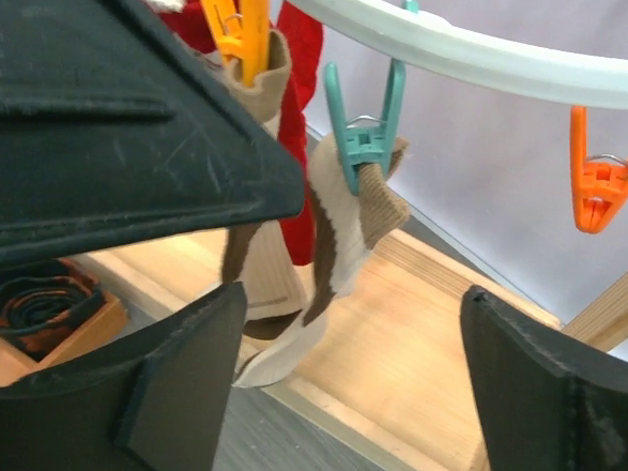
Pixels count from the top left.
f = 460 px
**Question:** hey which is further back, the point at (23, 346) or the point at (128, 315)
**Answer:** The point at (128, 315).

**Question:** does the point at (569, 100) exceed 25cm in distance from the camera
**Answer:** No.

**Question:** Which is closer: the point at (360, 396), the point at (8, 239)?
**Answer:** The point at (8, 239).

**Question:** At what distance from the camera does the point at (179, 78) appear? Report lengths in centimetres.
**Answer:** 9.2cm.

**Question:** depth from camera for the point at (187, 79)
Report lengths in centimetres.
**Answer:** 9.3cm.

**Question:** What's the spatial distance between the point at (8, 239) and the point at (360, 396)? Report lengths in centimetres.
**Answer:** 45.2cm.

